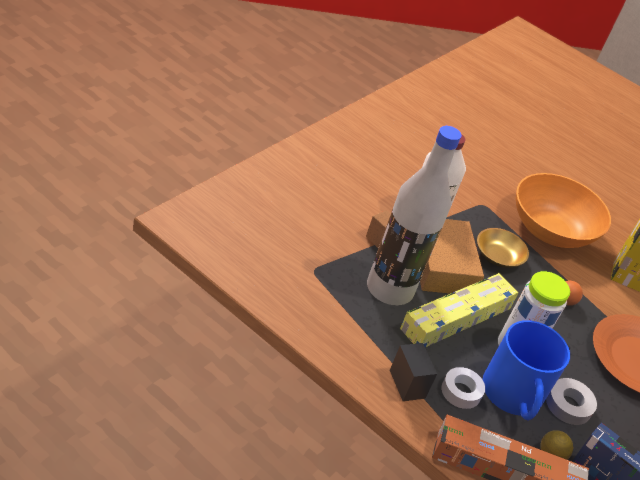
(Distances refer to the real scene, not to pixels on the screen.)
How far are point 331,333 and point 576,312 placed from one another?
0.419m

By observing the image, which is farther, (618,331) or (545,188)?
(545,188)

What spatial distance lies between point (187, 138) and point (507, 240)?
5.723 ft

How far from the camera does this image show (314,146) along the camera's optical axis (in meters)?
1.639

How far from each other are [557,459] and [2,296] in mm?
1690

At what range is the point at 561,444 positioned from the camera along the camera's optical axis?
121.5cm

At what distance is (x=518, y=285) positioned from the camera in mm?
1486

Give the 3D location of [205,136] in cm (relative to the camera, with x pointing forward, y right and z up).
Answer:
(310.6, -38.7, 35.0)

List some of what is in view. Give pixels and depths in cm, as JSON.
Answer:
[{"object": "block", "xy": [413, 372], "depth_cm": 123.0}, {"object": "box", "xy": [453, 260], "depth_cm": 142.7}]

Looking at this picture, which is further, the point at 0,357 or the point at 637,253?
the point at 0,357

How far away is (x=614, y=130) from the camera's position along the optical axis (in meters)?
1.898

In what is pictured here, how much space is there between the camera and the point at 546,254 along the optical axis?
1559 millimetres

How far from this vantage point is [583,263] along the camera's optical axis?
1563mm

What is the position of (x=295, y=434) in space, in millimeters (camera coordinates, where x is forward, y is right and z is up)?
(2313, -62, -489)

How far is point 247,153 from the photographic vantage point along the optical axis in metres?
3.088

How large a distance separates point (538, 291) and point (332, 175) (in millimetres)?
460

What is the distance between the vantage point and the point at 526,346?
1322mm

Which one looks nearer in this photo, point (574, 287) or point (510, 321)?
point (510, 321)
